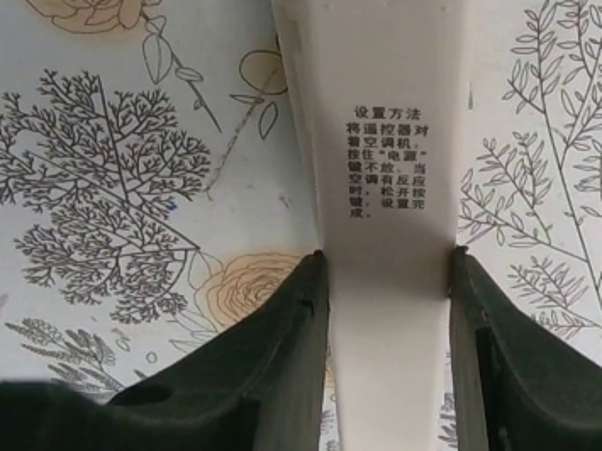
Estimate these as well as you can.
Operator: how far away is the floral mat at (58, 141) from the camera in this shot
A. 165 mm B. 340 mm C. 702 mm D. 80 mm
Robot: A. 165 mm
Operator: how far away is the remote control at (380, 158) from the camera in this shot
A. 123 mm B. 70 mm
Robot: A. 123 mm
Operator: how far away is point (105, 351) from the camera in this shot
A. 221 mm B. 364 mm C. 601 mm D. 134 mm
Robot: A. 221 mm
Operator: how far away is point (538, 5) from the camera in this shot
A. 140 mm B. 501 mm C. 947 mm D. 265 mm
Robot: A. 140 mm
Operator: how far away is point (187, 141) from the camera in this shot
A. 105 mm B. 165 mm
Robot: B. 165 mm
Operator: how far away is point (197, 343) from the camera in this shot
A. 219 mm B. 101 mm
Robot: A. 219 mm
Operator: How far does point (43, 87) lie from the point of view of this shot?
A. 331 mm B. 155 mm C. 72 mm
Robot: B. 155 mm
Operator: Assess if point (267, 43) is at a larger distance from the camera than point (555, 385).
A. No B. Yes
Robot: B. Yes
